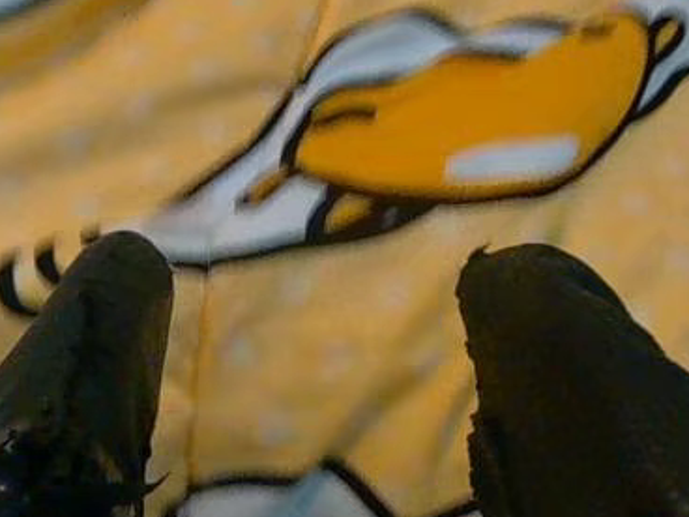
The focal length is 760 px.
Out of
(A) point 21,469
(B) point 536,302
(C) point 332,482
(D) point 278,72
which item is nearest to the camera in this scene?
(A) point 21,469

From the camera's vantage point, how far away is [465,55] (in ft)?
1.01

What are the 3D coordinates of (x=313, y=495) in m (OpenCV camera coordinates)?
(-0.010, 0.070, 0.231)

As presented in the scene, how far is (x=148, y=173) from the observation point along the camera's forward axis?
0.884 feet

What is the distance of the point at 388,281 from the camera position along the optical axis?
240mm

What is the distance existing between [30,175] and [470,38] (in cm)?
18.4

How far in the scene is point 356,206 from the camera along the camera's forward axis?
0.842ft

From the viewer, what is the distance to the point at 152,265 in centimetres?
9.4

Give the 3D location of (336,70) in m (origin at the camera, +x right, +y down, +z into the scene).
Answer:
(-0.003, -0.074, 0.295)

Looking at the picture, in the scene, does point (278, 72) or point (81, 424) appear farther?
point (278, 72)

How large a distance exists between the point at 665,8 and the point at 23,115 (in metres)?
0.26

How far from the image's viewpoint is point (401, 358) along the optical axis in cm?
23.0

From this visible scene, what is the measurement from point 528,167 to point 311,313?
9.4 centimetres

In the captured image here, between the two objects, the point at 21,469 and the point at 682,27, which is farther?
the point at 682,27

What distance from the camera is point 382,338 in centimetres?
23.1

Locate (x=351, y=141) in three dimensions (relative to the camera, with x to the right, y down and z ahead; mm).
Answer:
(2, -43, 276)

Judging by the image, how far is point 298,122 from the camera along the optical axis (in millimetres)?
283

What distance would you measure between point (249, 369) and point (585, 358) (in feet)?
0.54

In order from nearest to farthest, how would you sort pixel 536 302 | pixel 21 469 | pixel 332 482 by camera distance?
pixel 21 469
pixel 536 302
pixel 332 482

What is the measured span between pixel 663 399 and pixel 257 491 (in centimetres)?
17.9

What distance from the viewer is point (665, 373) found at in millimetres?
75

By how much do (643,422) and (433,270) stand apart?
173mm
